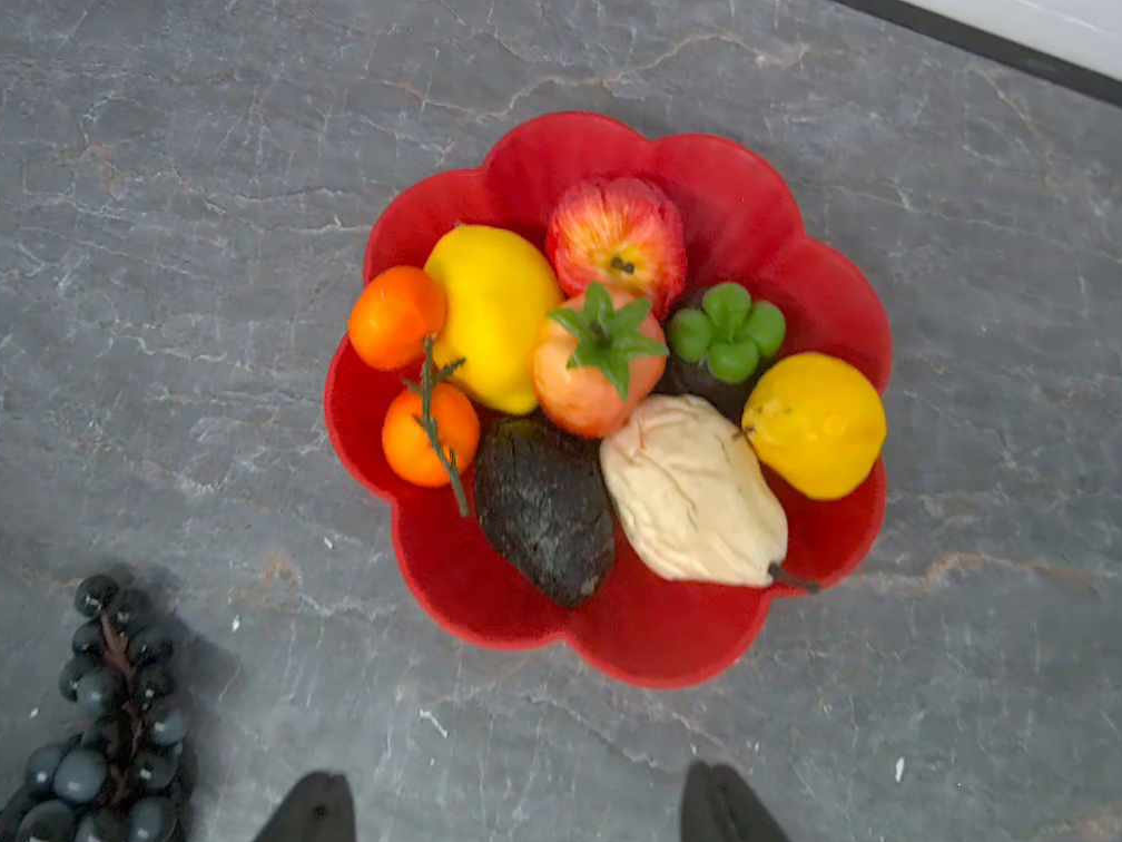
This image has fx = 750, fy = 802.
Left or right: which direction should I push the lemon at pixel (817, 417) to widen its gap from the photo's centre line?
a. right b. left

a. right

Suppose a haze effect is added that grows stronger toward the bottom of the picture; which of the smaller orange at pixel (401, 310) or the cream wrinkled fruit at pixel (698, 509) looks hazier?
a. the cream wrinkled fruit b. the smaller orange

a. the cream wrinkled fruit

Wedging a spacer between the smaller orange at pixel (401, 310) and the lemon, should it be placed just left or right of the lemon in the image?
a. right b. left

b. left

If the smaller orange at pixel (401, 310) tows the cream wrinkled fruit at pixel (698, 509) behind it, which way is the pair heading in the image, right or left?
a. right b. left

b. left

